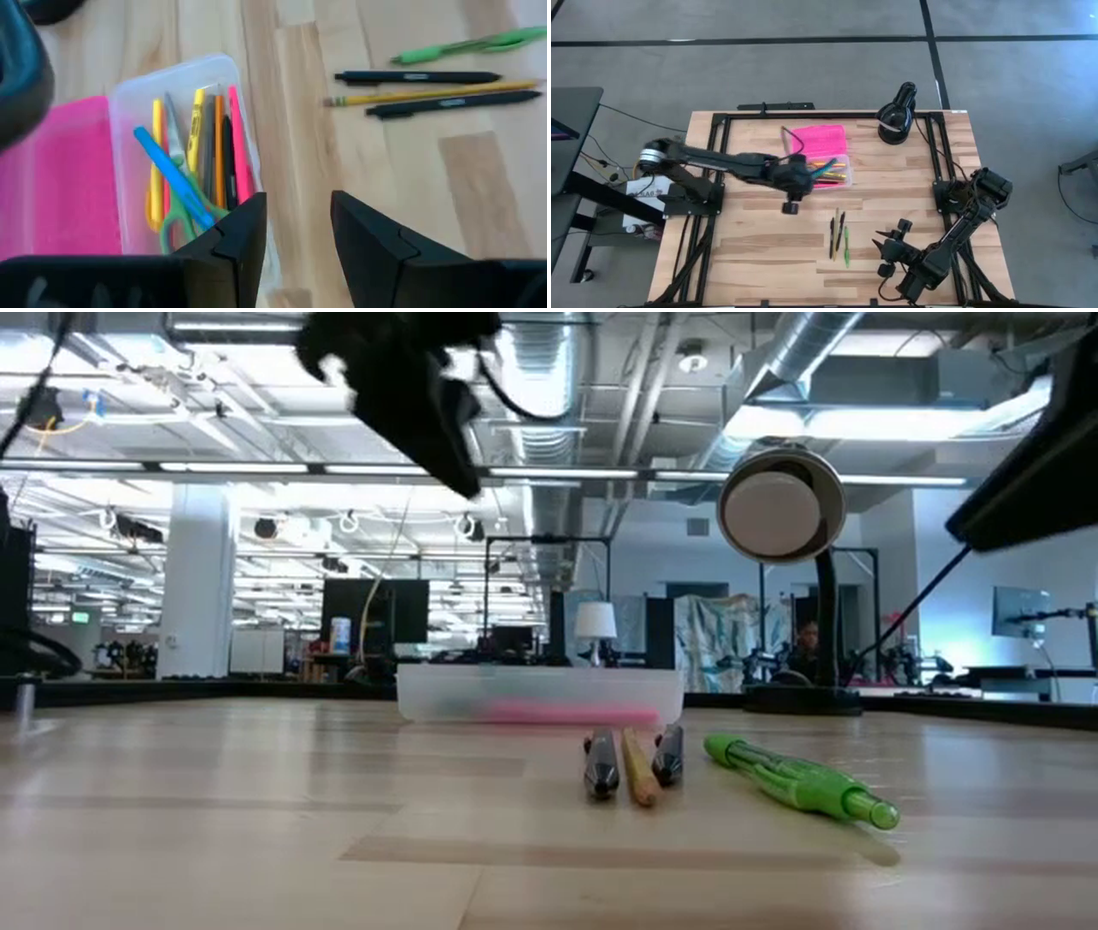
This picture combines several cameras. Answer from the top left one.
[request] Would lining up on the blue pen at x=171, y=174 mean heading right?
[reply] No.
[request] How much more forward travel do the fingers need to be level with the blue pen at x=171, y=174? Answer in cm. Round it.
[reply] 13 cm.
